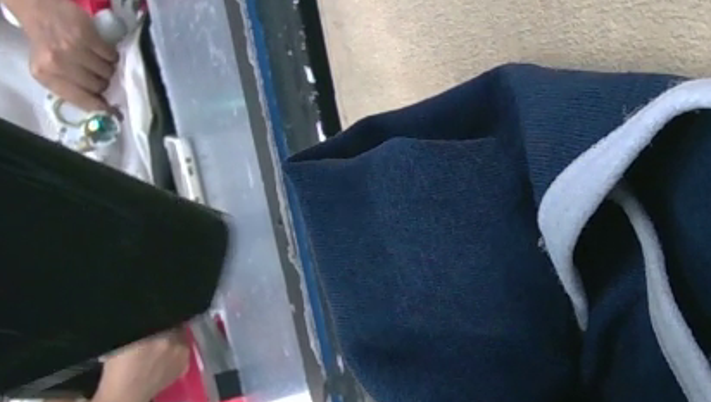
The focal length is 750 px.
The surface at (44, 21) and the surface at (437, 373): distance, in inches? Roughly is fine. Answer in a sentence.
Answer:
distance from the surface at (44, 21) to the surface at (437, 373) is roughly 34 inches
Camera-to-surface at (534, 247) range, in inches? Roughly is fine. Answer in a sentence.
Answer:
Along the camera's viewing axis, the surface at (534, 247) is 4 inches out.
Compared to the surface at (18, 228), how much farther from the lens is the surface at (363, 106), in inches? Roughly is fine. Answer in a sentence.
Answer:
The additional distance from the camera to the surface at (363, 106), beyond the surface at (18, 228), is 5 inches.
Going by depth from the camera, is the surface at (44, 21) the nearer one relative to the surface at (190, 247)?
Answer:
No.
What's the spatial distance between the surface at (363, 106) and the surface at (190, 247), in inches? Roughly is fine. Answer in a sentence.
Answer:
The 3D distance between the surface at (363, 106) and the surface at (190, 247) comes to 5 inches.
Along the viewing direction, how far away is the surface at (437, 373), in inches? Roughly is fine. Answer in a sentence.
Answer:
The camera is separated from the surface at (437, 373) by 4 inches.
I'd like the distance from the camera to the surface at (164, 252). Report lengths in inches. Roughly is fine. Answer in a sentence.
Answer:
The estimated depth of the surface at (164, 252) from the camera is 4 inches.
